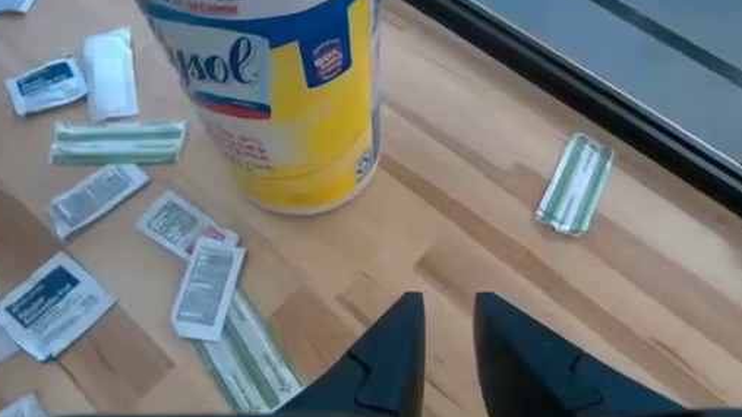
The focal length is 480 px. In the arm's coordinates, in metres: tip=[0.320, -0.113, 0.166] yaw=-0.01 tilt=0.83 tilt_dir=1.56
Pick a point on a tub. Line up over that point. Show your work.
Tub: at (277, 73)
Where the gripper would land: (428, 404)
Error right in the image ≈ -0.068 m
Error up in the image ≈ 0.118 m
Image right, in the arm's axes = (cos(yaw), sin(yaw)) = (cos(-0.01), sin(-0.01)) = (1.000, -0.010)
Image up, in the arm's axes = (-sin(yaw), cos(yaw)) = (0.010, 1.000)
Move = error right × image right + error up × image up = -0.068 × (1.000, -0.010) + 0.118 × (0.010, 1.000) = (-0.067, 0.119) m
New position = tip + move = (0.320, -0.113) + (-0.067, 0.119) = (0.253, 0.006) m
Length of the move = √((-0.067)² + 0.119²) = 0.137 m
Lined up before the move (within 0.02 m)? 0.137 ≥ 0.02, so no
